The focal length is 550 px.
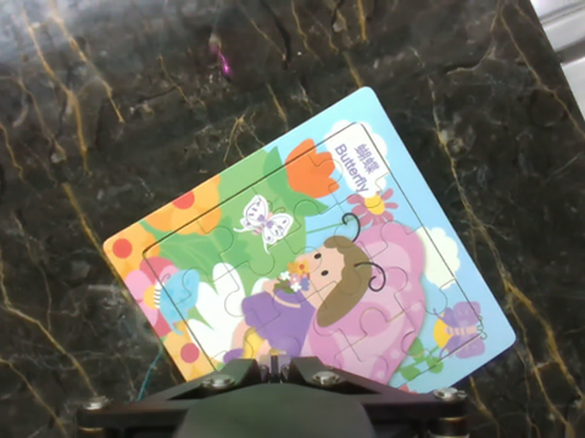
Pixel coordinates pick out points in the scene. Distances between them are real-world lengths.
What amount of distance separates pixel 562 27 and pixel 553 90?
0.033 m

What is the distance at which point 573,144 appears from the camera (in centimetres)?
28.3

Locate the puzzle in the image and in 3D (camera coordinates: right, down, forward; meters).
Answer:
[308,237], at (0.008, 0.009, 0.264)

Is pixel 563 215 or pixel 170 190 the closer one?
pixel 170 190

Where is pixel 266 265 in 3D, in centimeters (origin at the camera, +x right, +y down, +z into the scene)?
(-1.2, 2.2, 26.2)

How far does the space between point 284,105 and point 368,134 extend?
0.141 feet

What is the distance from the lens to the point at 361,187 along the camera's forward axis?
26.7 cm

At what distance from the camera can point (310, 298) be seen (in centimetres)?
26.5

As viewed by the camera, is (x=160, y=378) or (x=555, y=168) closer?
(x=160, y=378)

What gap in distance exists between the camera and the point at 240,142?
0.263m

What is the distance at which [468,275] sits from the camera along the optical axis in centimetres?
27.4

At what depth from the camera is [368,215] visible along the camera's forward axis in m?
0.268

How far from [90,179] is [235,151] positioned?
0.224ft

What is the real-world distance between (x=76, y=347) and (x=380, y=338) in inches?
5.68

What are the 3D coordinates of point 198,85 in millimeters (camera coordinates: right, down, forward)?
(-45, -63, 259)

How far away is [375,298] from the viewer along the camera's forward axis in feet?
0.881

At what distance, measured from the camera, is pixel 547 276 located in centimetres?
28.2
